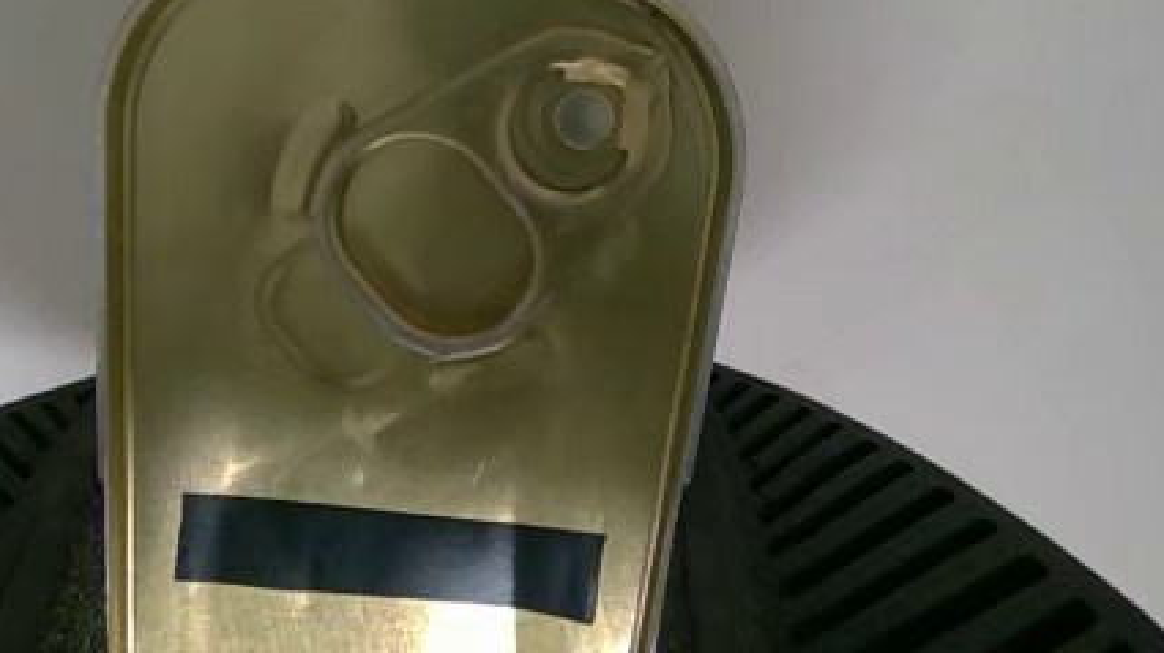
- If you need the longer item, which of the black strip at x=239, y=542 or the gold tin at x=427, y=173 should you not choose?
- the black strip
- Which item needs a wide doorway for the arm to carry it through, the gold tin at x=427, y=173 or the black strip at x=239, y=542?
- the gold tin
